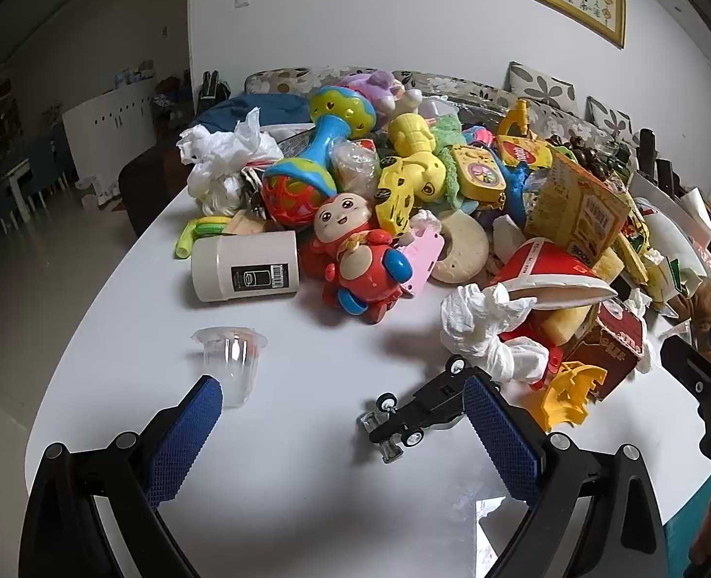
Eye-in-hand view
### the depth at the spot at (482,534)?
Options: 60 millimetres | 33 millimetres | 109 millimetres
109 millimetres

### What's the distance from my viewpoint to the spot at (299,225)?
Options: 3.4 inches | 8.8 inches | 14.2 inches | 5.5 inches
8.8 inches

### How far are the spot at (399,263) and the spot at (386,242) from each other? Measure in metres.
0.017 metres

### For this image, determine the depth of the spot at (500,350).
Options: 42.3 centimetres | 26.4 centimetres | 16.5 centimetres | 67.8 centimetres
16.5 centimetres

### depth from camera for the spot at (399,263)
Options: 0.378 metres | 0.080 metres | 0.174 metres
0.174 metres

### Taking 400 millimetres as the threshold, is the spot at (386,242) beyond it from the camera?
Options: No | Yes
No

